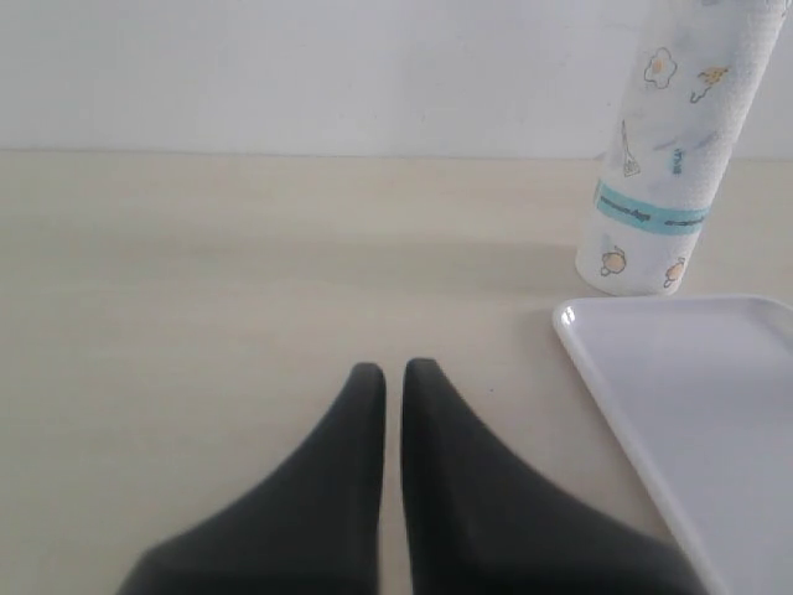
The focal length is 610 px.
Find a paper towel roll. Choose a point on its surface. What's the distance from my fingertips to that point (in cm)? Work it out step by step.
Where the fingertips would meet: pixel (402, 432), depth: about 12.0 cm
Paper towel roll: pixel (669, 161), depth: about 41.8 cm
Forward = object depth - fingertip depth = 41.8 - 12.0 = 29.8 cm
Right of the fingertips: about 18.6 cm
Down from the fingertips: about -10.5 cm
Straight-line distance = sqrt(forward^2 + right^2 + down^2) = sqrt(29.8^2 + 18.6^2 + (-10.5)^2) = 36.7 cm
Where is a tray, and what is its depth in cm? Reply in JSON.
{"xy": [693, 422], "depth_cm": 35.4}
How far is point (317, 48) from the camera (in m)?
0.61
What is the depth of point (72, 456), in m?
0.31
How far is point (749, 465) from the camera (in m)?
0.33
